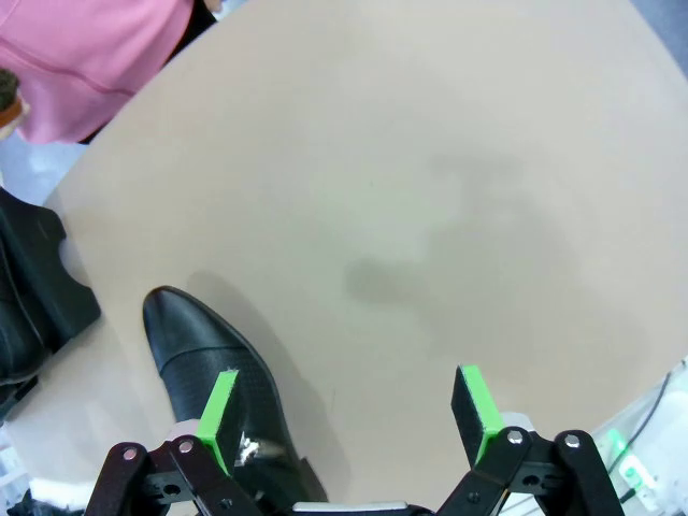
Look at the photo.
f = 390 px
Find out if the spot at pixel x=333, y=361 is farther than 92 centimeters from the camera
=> no
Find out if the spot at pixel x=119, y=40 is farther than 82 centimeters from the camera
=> no
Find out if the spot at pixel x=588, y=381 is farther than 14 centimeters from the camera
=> yes
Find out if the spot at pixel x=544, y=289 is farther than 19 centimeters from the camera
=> yes
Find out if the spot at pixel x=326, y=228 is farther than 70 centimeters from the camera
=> no
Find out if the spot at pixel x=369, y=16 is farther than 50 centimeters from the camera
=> no
